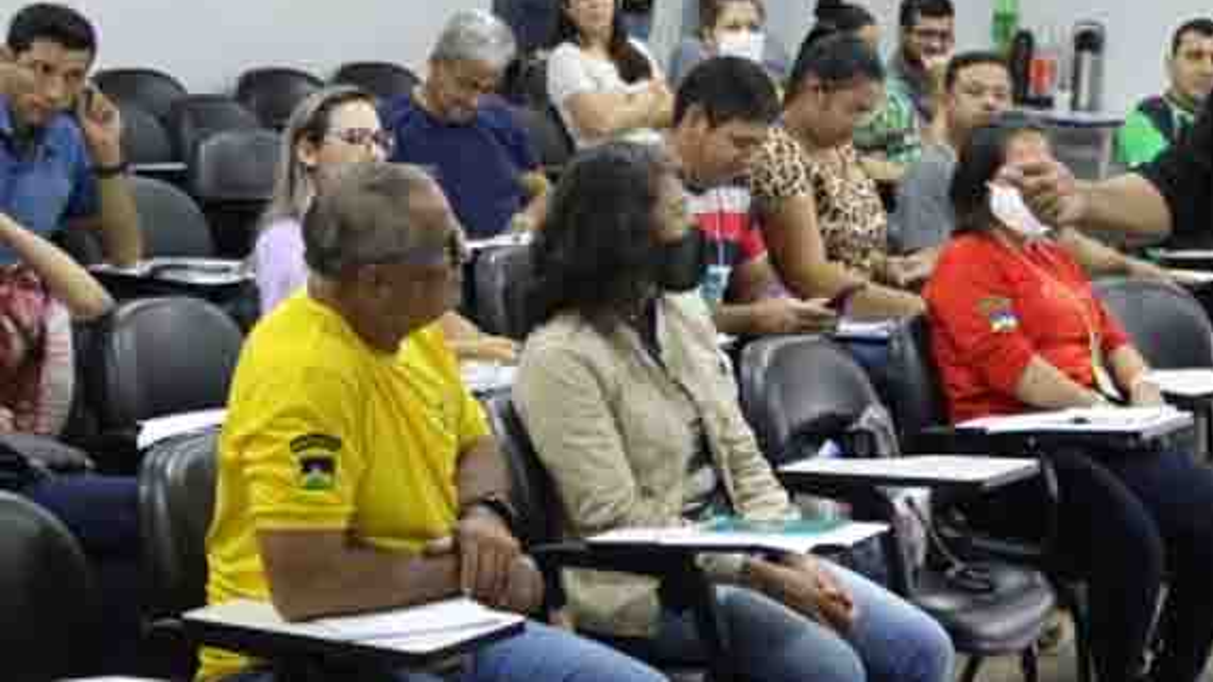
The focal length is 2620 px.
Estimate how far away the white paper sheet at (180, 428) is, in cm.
399.0
